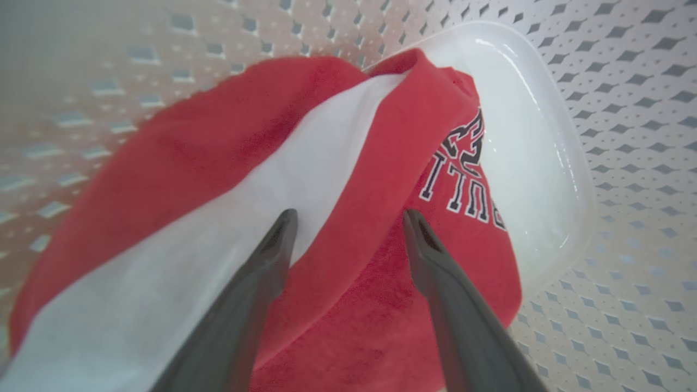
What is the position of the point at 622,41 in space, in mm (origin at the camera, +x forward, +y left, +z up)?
(109, -122, 75)

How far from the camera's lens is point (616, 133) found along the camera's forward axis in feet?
0.440

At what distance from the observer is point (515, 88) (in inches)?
5.97

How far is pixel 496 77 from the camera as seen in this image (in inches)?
5.94

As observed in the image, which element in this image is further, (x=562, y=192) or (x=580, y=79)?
(x=562, y=192)

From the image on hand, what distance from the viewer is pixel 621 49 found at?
0.111m

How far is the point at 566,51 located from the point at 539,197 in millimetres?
86

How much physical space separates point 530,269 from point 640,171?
3.24 inches

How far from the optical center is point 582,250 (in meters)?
0.162

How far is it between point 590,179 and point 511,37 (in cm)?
9.8

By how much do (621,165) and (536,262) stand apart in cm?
7.5

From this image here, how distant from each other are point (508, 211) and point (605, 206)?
0.174ft

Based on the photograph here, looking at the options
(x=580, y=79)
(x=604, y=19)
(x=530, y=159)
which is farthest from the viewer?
(x=530, y=159)

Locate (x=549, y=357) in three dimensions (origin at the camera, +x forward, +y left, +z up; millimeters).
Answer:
(140, -111, -83)

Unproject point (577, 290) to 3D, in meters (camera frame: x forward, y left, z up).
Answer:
(0.154, -0.138, -0.050)

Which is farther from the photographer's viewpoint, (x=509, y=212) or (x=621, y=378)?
(x=509, y=212)

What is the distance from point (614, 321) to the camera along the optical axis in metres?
0.132

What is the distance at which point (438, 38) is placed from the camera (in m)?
0.148

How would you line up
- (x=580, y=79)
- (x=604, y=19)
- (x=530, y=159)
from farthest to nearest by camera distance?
(x=530, y=159) → (x=580, y=79) → (x=604, y=19)

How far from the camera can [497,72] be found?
0.492 ft

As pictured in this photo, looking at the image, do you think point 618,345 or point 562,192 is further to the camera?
point 562,192

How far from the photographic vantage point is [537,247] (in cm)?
17.8

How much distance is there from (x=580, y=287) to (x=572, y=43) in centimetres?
13.6
